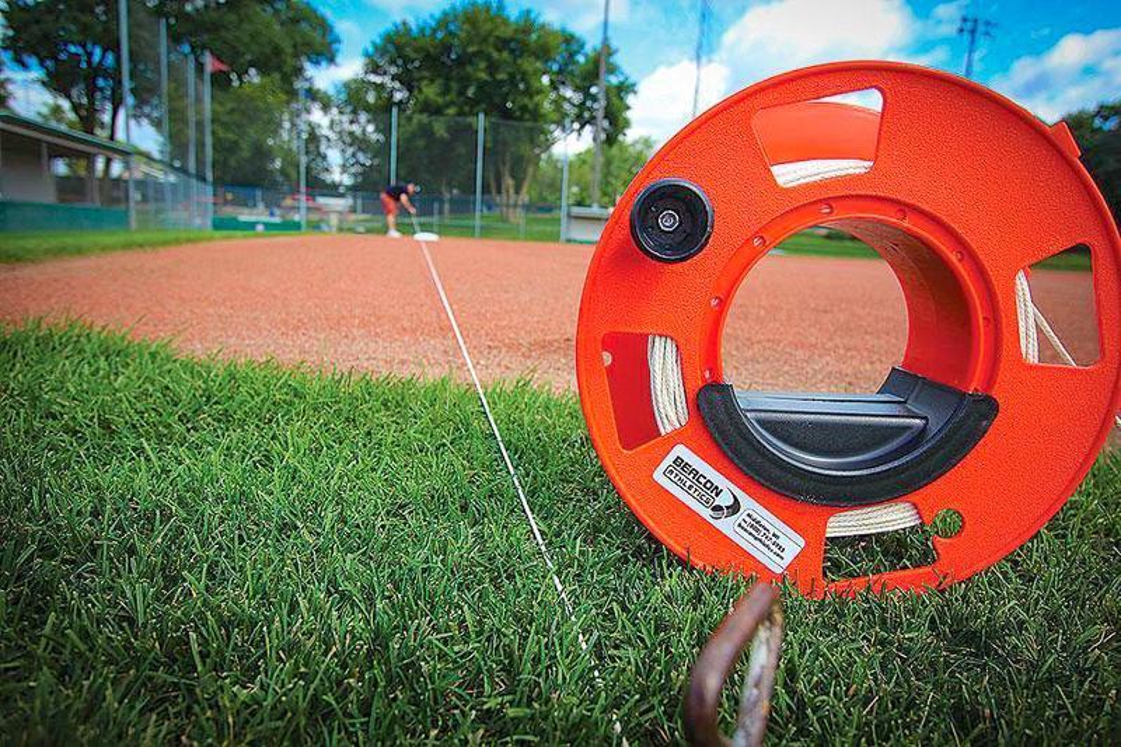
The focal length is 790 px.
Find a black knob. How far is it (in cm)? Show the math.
Location: (671, 220)
Edge pixels: (645, 254), (698, 187)
Size in pixels = sqrt((698 - 645)^2 + (254 - 187)^2) = 85 px
Real size ≈ 4.2 cm
Depth = focal length * real size / size in pixels = 790 * 4.2 / 85 = 39.0 cm
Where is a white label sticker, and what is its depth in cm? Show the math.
Location: (729, 509)
Edge pixels: (664, 458), (793, 558)
Size in pixels = sqrt((793 - 664)^2 + (558 - 458)^2) = 163 px
Real size ≈ 8.5 cm
Depth = focal length * real size / size in pixels = 790 * 8.5 / 163 = 41.2 cm
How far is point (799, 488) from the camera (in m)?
0.405
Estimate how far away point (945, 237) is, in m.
0.398
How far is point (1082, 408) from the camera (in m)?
0.403
